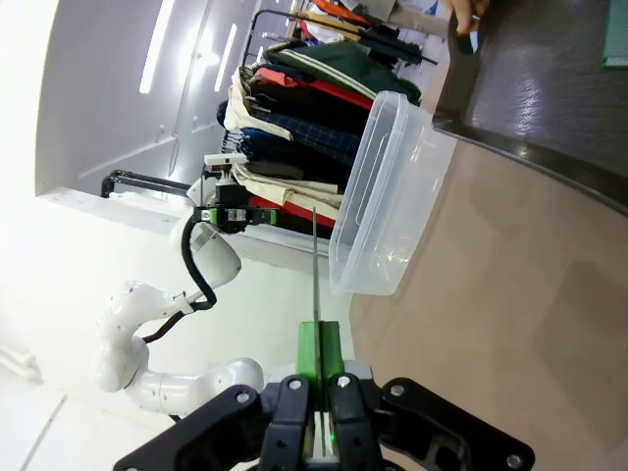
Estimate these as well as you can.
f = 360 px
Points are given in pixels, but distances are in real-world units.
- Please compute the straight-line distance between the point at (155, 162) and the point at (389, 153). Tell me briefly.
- ~3.673 m
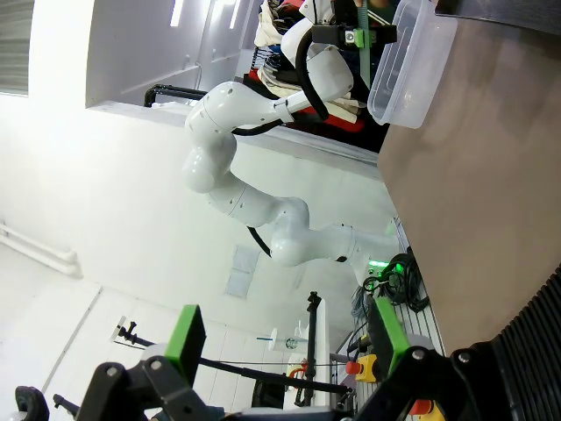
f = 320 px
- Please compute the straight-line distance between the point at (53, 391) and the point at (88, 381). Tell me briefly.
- ~0.360 m
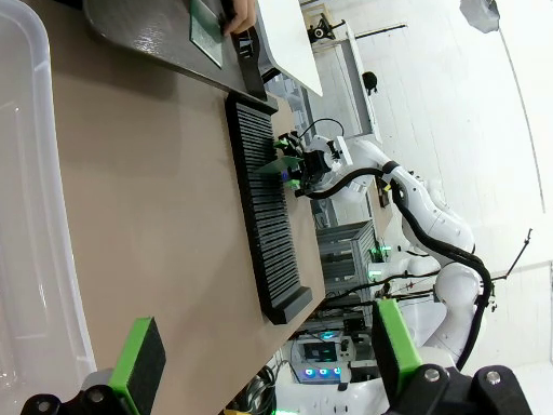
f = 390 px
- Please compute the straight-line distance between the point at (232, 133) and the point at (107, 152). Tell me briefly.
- ~0.345 m
